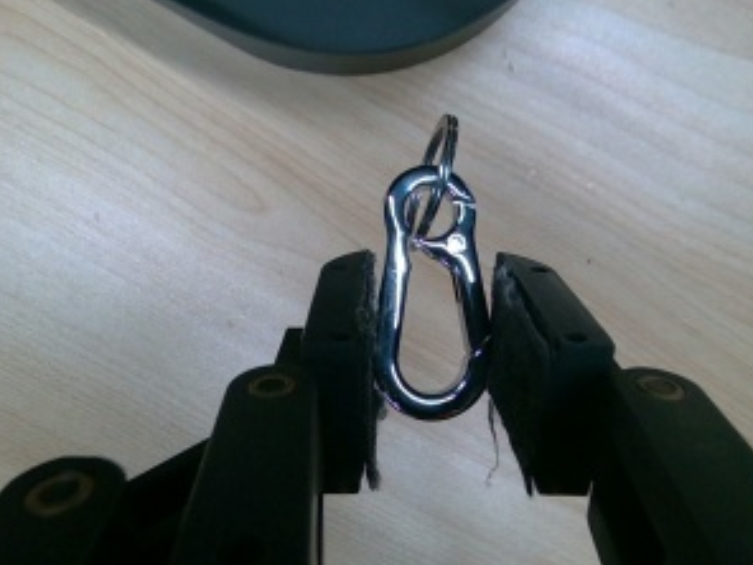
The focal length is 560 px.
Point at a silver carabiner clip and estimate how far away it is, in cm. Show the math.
Pixel: (451, 248)
Endpoints: (379, 289), (483, 296)
Span in pixels = √((483 - 379)² + (296 - 289)²) = 104 px
Physical span ≈ 1.9 cm
Distance = focal length × physical span / span in pixels = 560 × 1.9 / 104 = 10.2 cm
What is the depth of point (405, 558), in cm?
20.4
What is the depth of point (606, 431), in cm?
7.2
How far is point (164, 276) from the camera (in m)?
0.185
